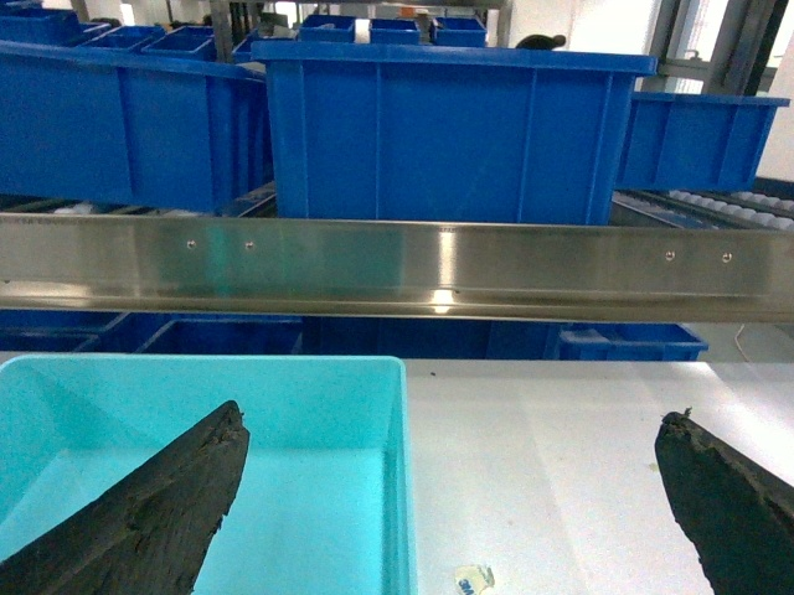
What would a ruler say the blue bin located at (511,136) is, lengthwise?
Somewhere around 32.0 cm.
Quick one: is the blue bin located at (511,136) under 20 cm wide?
Yep
